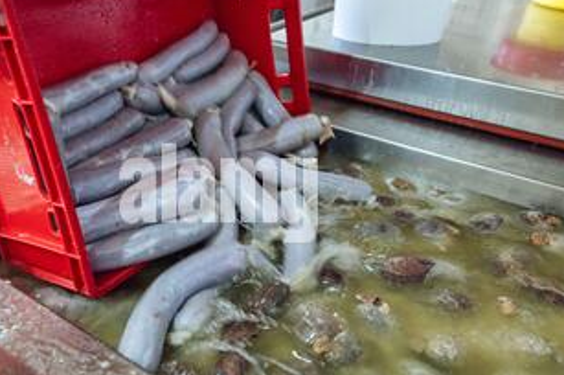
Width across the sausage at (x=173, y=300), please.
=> approximately 4.6 centimeters
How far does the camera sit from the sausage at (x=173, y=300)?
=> approximately 102.6 centimeters
